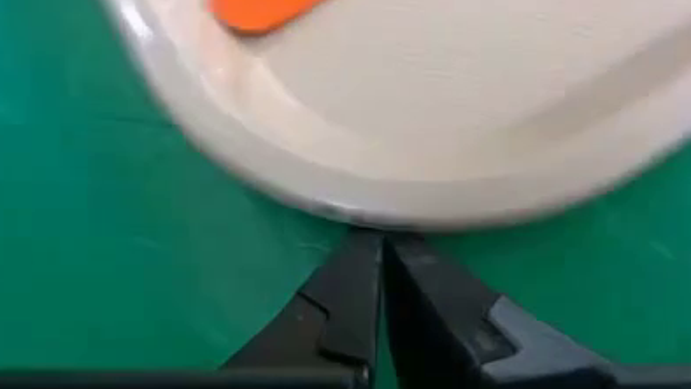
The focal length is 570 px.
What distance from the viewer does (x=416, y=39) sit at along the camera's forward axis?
13.1 cm

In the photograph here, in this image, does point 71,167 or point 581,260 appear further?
point 71,167

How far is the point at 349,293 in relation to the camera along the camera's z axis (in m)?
0.076

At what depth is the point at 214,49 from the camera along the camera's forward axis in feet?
0.441

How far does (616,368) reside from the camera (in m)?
0.038

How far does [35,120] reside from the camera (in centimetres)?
13.9

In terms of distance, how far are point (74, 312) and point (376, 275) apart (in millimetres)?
78

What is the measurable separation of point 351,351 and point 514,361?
1.7 centimetres

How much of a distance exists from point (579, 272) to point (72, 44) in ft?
0.427

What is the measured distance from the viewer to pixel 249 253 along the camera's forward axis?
125mm

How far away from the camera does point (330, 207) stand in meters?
0.118

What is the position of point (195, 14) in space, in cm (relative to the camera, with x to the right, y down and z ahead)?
(-3.7, -4.4, 13.7)

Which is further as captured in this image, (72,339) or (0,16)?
(0,16)

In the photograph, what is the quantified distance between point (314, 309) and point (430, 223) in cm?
5.0

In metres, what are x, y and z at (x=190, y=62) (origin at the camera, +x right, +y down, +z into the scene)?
(-0.036, -0.031, 0.132)

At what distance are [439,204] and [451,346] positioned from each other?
53 mm

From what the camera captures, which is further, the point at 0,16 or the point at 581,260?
the point at 0,16

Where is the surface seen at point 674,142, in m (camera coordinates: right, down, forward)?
(0.066, -0.010, 0.115)

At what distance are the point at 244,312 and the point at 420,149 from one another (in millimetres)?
51

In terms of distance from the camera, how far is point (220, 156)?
0.125 m

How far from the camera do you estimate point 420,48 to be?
0.427ft
